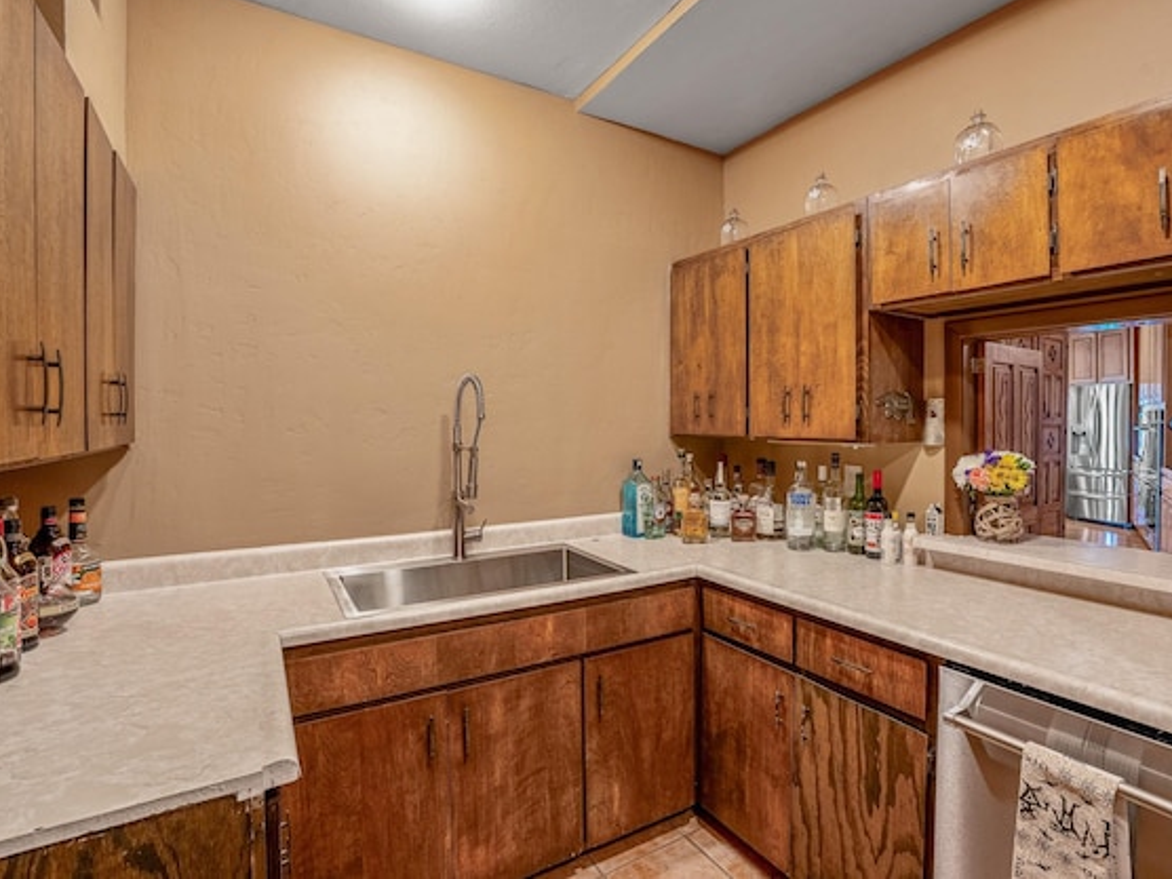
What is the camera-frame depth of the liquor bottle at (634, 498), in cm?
270.7
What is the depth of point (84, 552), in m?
1.730
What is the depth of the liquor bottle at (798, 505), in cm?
239.5
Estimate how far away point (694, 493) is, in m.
2.553
